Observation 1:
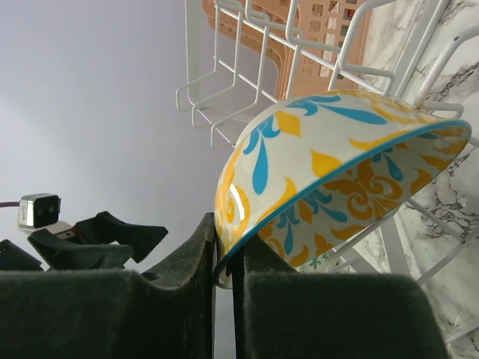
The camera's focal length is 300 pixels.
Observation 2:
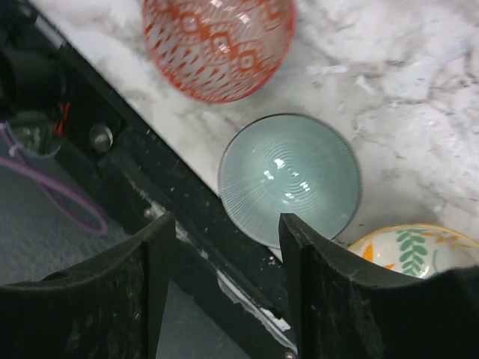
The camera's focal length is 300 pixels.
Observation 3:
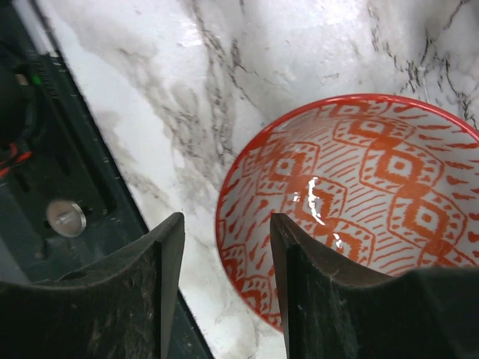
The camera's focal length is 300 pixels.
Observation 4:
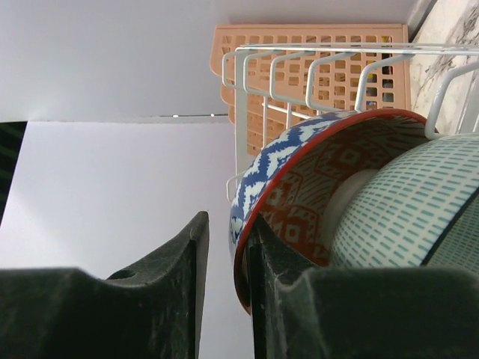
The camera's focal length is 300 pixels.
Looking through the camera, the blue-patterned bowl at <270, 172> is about 12 cm away.
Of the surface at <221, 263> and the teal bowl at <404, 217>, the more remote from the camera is the surface at <221, 263>.
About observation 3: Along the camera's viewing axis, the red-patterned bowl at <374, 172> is 15 cm out.
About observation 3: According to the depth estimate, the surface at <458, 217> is 13 cm from the camera.
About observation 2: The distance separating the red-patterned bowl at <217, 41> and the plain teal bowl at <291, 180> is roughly 14 cm.
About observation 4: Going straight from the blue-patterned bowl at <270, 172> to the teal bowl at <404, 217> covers 5 cm.
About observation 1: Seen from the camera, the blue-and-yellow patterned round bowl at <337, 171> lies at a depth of 8 cm.
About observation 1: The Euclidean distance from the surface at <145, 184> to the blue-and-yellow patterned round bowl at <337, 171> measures 72 cm.
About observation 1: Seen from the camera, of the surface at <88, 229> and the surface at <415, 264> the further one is the surface at <88, 229>.
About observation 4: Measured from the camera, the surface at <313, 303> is 4 cm away.
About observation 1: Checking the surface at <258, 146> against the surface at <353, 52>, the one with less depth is the surface at <258, 146>.
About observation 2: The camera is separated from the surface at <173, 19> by 25 cm.
